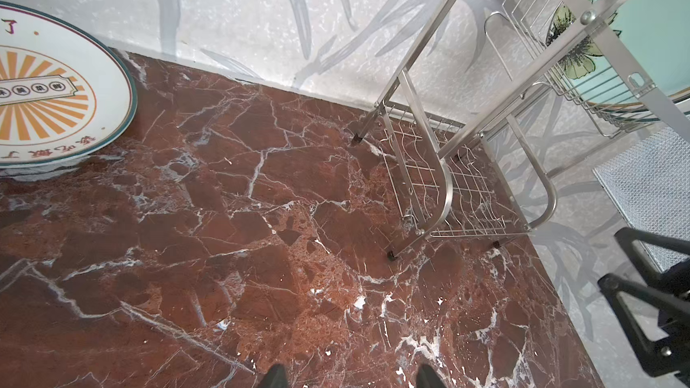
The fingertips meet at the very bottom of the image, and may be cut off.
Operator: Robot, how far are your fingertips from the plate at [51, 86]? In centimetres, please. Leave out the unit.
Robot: 44
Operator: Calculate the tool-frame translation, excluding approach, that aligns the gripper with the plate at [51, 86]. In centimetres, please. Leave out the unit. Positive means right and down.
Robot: (-34, -8)
